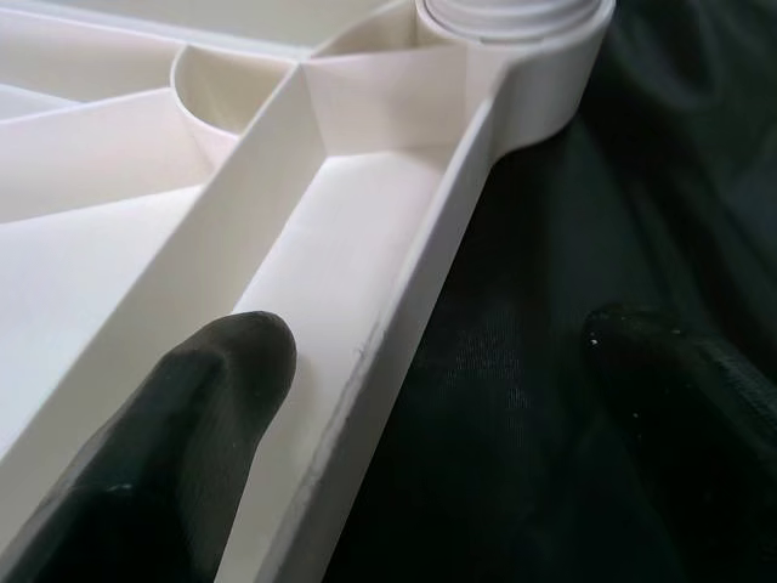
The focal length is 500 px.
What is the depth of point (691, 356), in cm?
7.1
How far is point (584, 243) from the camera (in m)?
0.15
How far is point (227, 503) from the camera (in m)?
0.07
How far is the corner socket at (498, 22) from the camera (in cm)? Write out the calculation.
Real size ≈ 4.6 cm
Opposite edges: (426, 22), (584, 22)
Size in the image = 584 - 426 = 158 px
Distance from the camera = focal length · real size / size in the image = 500 · 4.6 / 158 = 14.6 cm
